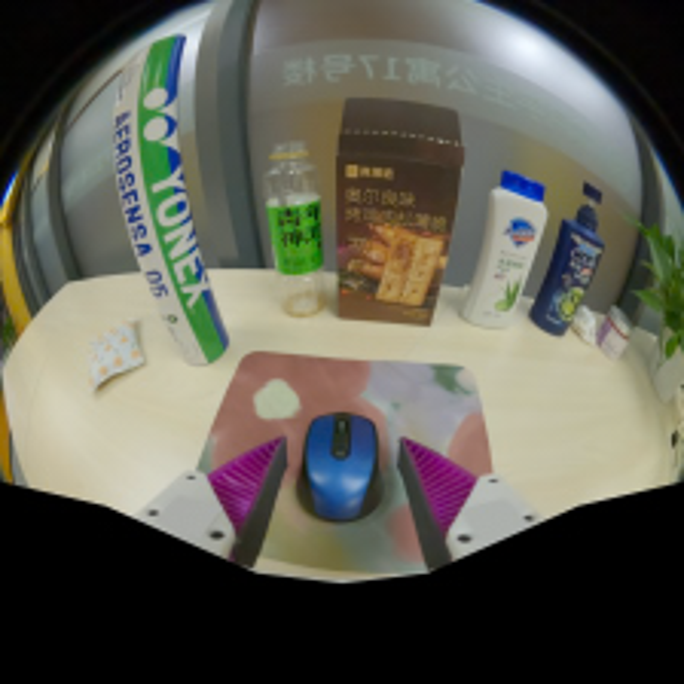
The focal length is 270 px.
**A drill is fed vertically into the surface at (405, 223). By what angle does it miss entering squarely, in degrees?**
89

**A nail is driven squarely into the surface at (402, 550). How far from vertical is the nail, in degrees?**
1

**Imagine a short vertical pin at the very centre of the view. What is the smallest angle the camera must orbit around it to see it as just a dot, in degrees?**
46

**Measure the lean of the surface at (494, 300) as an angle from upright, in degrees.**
2

